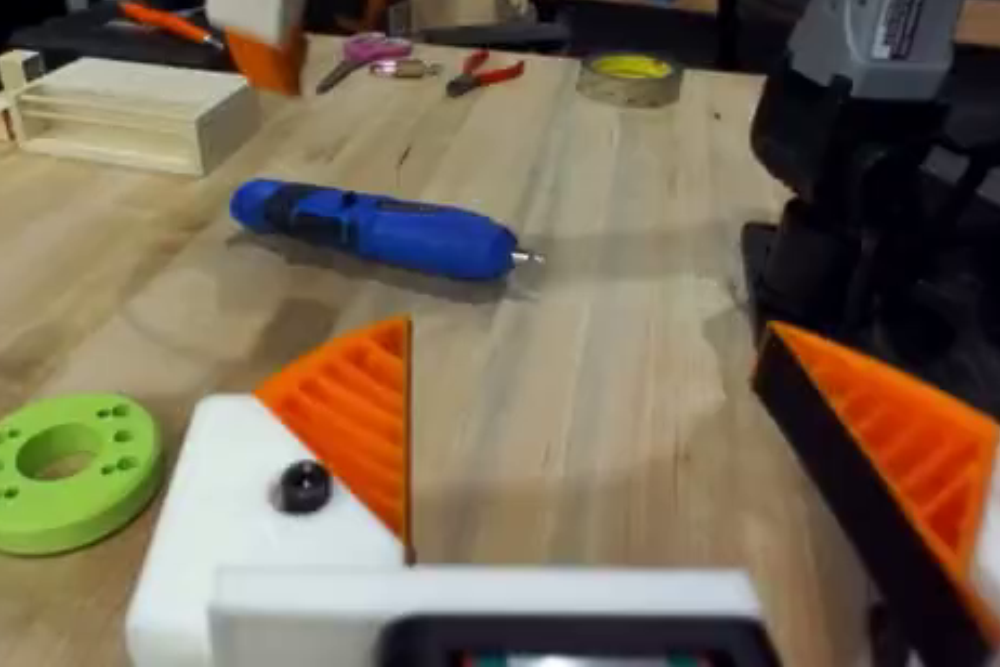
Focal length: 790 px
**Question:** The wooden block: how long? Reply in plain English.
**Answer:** 0.211 m, roughly.

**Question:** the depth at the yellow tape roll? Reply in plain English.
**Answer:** Close to 0.794 m.

